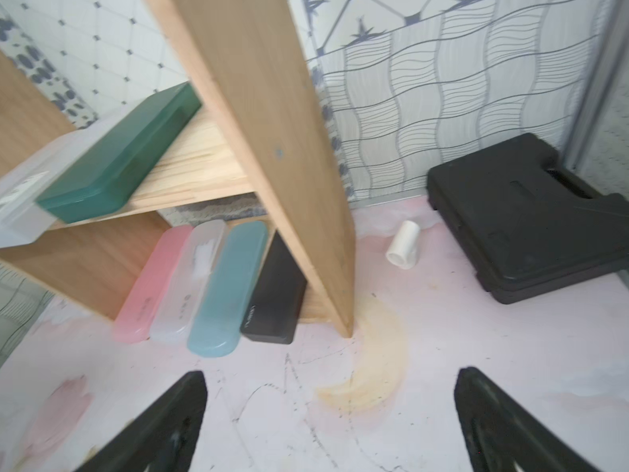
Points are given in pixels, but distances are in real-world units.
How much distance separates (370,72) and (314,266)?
0.31 meters

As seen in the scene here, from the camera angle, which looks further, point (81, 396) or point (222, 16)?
point (81, 396)

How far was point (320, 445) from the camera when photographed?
1.052ft

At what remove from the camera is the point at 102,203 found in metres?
0.23

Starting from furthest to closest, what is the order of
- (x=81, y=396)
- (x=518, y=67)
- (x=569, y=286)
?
(x=81, y=396) > (x=518, y=67) > (x=569, y=286)

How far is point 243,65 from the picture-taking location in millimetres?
181

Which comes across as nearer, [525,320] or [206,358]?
[525,320]

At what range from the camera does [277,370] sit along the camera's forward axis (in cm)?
39.7

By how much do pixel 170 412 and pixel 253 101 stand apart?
0.568ft

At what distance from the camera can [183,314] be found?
1.343 feet

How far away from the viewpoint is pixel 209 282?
0.44 metres

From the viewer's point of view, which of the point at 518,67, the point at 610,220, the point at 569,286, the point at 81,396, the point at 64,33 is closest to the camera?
the point at 610,220

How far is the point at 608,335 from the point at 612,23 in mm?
374

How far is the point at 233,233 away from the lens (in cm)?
49.5

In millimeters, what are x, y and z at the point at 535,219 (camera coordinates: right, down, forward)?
(289, -20, 334)

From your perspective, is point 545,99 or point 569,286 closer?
point 569,286

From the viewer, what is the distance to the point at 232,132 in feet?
0.56

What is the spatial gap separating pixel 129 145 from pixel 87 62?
0.32 m

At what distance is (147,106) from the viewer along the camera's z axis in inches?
12.48

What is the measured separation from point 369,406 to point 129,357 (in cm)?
44.1

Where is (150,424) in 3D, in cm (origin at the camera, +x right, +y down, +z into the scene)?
(-4.4, 4.7, 7.5)

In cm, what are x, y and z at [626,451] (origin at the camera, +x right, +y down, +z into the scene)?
(28.8, 18.6, 23.6)

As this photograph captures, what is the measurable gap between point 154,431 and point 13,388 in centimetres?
75.7
